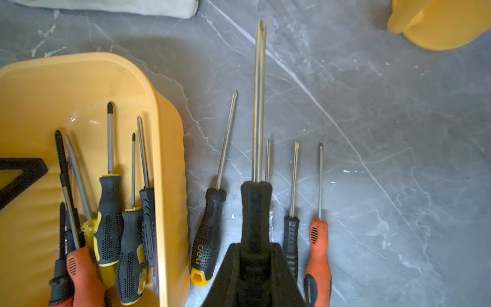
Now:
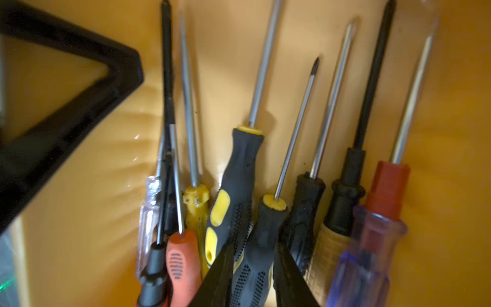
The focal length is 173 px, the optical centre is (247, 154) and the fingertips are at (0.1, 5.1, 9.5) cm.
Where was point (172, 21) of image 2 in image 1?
[62, 139]
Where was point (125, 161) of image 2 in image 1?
[44, 216]
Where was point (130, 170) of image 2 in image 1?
[49, 222]
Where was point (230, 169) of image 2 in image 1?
[101, 199]
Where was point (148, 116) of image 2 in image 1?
[57, 188]
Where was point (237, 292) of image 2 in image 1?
[118, 271]
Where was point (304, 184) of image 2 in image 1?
[141, 192]
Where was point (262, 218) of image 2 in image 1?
[124, 219]
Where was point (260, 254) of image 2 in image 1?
[126, 241]
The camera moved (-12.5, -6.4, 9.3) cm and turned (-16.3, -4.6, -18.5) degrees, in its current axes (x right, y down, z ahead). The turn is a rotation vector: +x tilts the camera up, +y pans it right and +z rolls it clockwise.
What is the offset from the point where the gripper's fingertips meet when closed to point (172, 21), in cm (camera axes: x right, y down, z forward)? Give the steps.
In image 1: (62, 139)
Lens distortion: small
Corrected for the turn = (62, 139) rotated by (16.3, 4.6, 18.5) degrees = (93, 31)
Parallax in x = 93 - 172 = -79 px
Pixels from centre = 93 - 247 = -154 px
Depth = (focal length * move right - pixels from centre * move ahead) / parallax = (173 * (-12.5) - (-154) * 9.3) / (-79) = (-2162.5 - (-1432.2)) / (-79) = -730.3 / (-79) = 9.2 cm
Right of the camera ≈ -4.0 cm
Down from the camera ≈ -6.6 cm
From the fingertips = (right, down, depth) - fingertips = (-4.0, -6.6, 9.2) - (0.1, 5.1, 9.5) = (-4.1, -11.7, -0.3) cm
Would closing now pinch that exact spot? no
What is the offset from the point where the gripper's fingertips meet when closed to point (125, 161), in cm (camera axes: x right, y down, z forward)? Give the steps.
In image 1: (44, 216)
Lens distortion: small, but non-square pixels can throw off triangulation
Estimated depth ≈ 9.8 cm
Right of the camera = (x - centre x) * depth / focal length = (125 - 247) * 9.8 / 173 = -6.9 cm
Down from the camera = (y - centre y) * depth / focal length = (161 - 154) * 9.8 / 173 = 0.4 cm
From the fingertips = (right, down, depth) - fingertips = (-6.9, 0.4, 9.8) - (0.1, 5.1, 9.5) = (-7.0, -4.7, 0.3) cm
Would closing now pinch that exact spot? no
